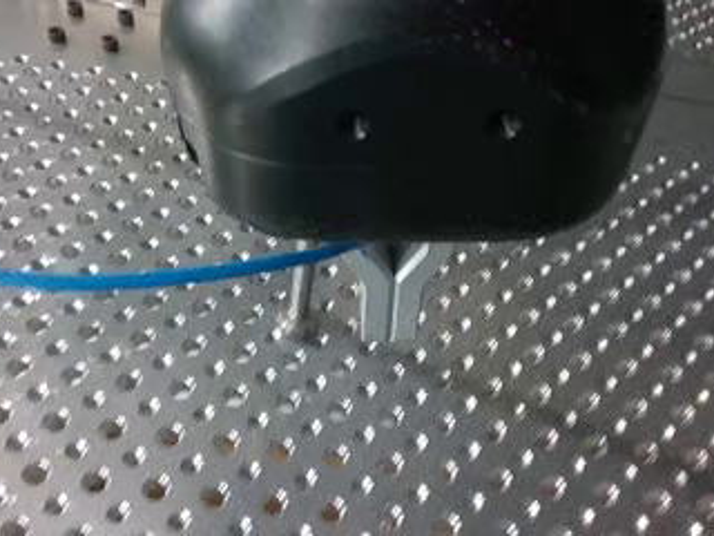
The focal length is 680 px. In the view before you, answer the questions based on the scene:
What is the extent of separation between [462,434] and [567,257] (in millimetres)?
114

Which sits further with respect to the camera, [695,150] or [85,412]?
[695,150]

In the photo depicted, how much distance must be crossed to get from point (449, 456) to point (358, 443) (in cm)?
3.3

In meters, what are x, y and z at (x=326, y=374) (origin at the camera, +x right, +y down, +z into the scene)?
(-0.012, 0.041, 0.261)

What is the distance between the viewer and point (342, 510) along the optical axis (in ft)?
0.736

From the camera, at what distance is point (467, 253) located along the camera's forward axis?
1.041 feet

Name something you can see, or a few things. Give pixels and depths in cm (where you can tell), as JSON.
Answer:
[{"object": "blue cable", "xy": [83, 278]}, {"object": "thin post", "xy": [304, 298], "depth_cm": 26.0}]

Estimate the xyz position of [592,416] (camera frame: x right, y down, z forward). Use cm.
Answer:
(9.0, 5.7, 26.2)

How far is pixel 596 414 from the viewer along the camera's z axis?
26.3 centimetres

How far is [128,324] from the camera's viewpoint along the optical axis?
10.31 inches

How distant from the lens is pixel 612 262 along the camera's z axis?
1.056ft

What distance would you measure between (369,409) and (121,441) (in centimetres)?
8.9

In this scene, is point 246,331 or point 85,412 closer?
point 85,412

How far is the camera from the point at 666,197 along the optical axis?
0.365m

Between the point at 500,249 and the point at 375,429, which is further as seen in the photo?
the point at 500,249

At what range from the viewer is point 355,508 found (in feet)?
0.742

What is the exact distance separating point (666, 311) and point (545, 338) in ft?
0.203

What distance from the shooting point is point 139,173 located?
0.323 meters
